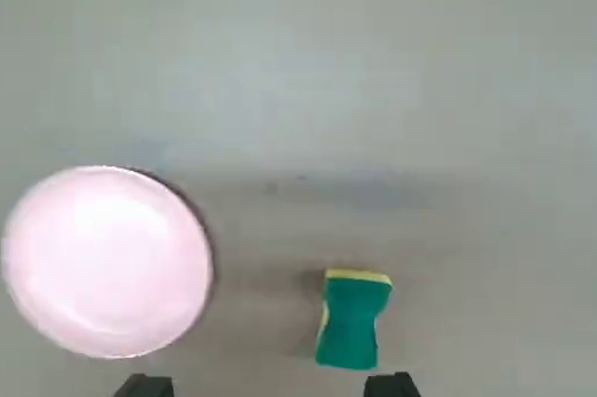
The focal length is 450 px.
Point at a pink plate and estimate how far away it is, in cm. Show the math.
Position in the image: (107, 254)
Endpoints: (2, 261), (211, 261)
Apparent size = 211 - 2 = 209 px
True size ≈ 21.4 cm
Depth = focal length * true size / apparent size = 450 * 21.4 / 209 = 46.1 cm
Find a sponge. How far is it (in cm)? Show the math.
Position in the image: (357, 294)
Endpoints: (347, 367), (360, 271)
Apparent size = sqrt((360 - 347)^2 + (367 - 271)^2) = 97 px
True size ≈ 9.9 cm
Depth = focal length * true size / apparent size = 450 * 9.9 / 97 = 45.9 cm
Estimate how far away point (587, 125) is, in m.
0.453
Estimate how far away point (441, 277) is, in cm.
48.4
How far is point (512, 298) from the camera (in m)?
0.492
